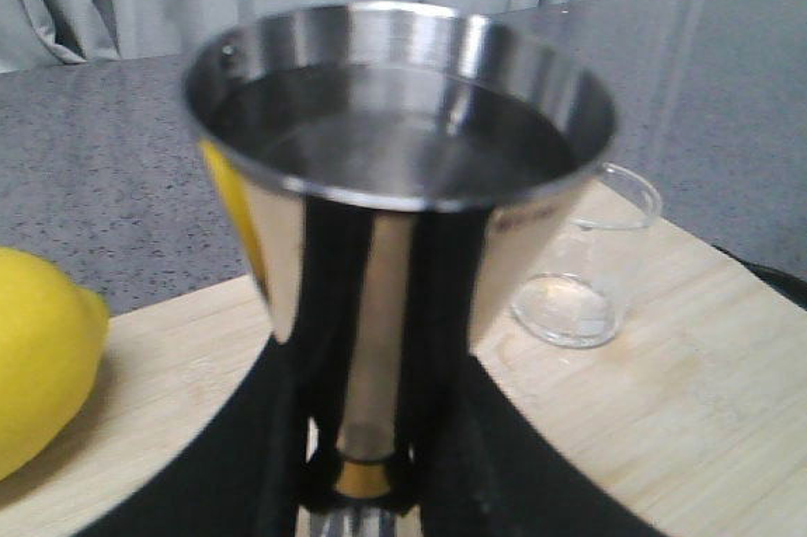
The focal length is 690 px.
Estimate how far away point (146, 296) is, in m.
0.313
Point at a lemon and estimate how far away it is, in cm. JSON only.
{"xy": [10, 332], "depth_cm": 18.8}
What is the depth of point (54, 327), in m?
0.197
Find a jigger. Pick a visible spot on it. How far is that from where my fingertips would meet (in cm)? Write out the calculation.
Where the fingertips would meet: pixel (366, 371), depth ≈ 11.6 cm
Jigger: pixel (400, 150), depth ≈ 9.5 cm
Ahead = object depth − fingertip depth = 9.5 − 11.6 = -2.1 cm
Right of the fingertips ≈ 0.5 cm
Down from the fingertips ≈ -3.6 cm
Total distance = √(ahead² + right² + down²) = √((-2.1)² + 0.5² + (-3.6)²) = 4.2 cm
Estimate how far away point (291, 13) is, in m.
0.091
